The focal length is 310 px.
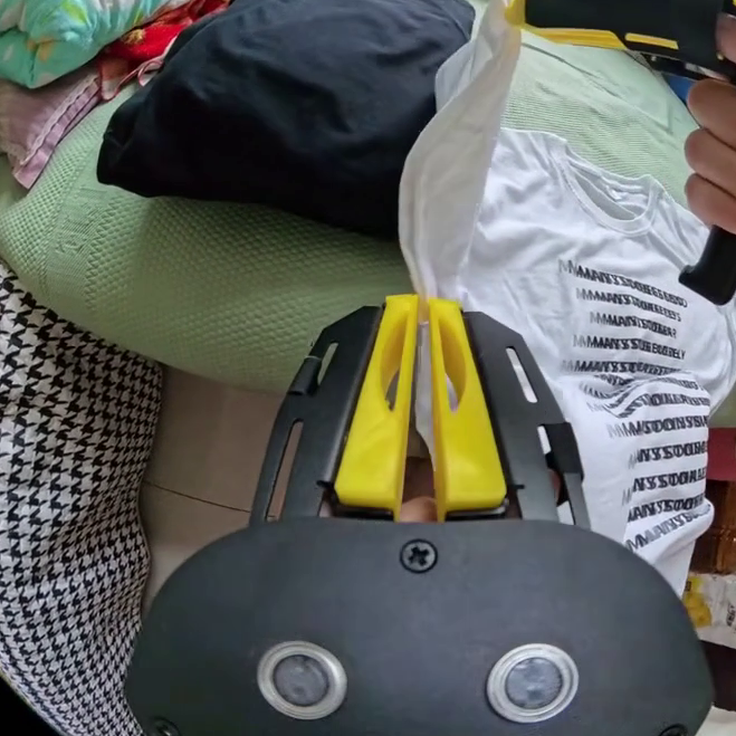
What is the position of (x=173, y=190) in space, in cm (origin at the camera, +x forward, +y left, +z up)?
(21.2, 17.2, 13.9)

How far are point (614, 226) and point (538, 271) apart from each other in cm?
21.0

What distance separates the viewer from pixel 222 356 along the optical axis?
312 millimetres

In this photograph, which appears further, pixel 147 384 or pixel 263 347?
pixel 147 384

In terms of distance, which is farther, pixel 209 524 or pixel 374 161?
pixel 209 524

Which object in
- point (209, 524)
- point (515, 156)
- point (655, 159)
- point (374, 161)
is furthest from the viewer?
point (209, 524)

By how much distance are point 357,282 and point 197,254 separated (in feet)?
0.544

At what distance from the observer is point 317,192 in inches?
9.42

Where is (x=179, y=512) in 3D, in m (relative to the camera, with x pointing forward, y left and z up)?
(0.709, 0.497, -0.382)

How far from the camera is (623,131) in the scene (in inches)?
16.24

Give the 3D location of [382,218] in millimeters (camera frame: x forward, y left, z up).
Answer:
(267, -10, 137)

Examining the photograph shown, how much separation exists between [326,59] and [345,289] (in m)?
0.223

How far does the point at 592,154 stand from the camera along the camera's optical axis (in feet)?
1.222

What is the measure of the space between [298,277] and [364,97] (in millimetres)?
183

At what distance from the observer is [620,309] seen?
0.315m

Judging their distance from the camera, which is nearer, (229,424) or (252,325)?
(252,325)

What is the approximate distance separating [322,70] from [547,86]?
55.5cm

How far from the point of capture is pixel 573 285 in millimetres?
313

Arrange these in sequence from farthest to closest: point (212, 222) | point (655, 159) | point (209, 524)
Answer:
point (209, 524)
point (655, 159)
point (212, 222)

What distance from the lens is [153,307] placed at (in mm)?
286

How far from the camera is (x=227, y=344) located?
0.303m

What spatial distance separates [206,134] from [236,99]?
36mm

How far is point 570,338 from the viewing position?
1.015 feet
